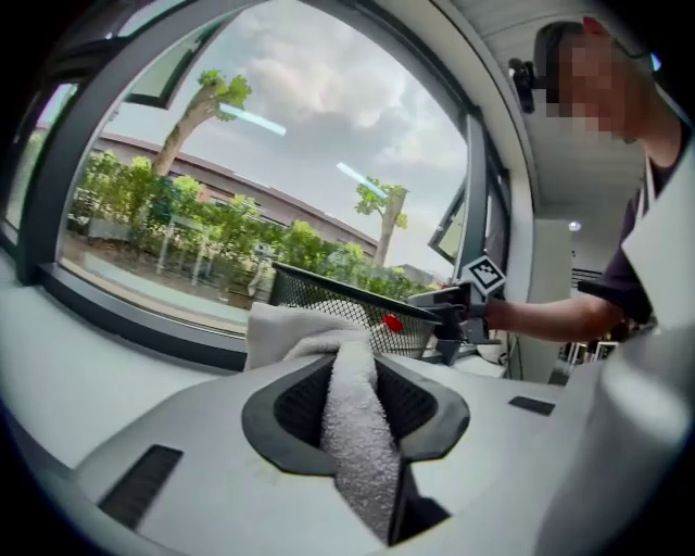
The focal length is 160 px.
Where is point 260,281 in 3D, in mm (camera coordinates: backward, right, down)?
(-481, -286, 18)

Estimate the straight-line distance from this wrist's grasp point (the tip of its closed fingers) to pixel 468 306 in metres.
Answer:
0.248

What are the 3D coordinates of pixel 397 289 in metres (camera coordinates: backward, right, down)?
(-0.748, 0.221, 0.062)

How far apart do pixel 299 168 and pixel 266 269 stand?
0.360 m

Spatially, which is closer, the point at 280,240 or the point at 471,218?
the point at 280,240

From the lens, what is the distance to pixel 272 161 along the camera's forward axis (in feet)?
1.458

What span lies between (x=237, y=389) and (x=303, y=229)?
20.63 inches

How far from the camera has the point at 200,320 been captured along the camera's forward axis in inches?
13.31

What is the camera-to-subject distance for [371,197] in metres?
0.637

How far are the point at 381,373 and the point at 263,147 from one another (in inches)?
26.04

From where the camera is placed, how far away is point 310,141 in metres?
0.490

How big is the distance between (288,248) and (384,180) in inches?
19.95

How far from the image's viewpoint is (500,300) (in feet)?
0.832

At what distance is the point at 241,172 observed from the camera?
404 mm

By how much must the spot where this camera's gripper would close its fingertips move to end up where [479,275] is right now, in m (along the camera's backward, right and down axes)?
(-0.141, 0.224, -0.055)

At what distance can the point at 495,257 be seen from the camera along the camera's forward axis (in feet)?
3.994

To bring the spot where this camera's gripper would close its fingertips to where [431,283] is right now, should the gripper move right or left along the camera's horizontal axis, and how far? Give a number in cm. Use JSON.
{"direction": "right", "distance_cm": 44.9}

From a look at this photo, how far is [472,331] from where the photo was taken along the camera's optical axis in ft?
0.778

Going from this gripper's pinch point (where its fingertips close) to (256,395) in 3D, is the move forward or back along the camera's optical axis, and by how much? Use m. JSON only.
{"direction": "back", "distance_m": 0.056}

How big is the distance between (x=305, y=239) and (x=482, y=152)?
1.329 metres

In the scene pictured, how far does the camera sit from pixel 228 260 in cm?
42.3

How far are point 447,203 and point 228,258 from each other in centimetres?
118.5

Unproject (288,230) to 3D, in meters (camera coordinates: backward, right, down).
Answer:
(-0.502, -0.201, -0.147)

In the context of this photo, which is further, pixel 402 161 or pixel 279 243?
pixel 402 161
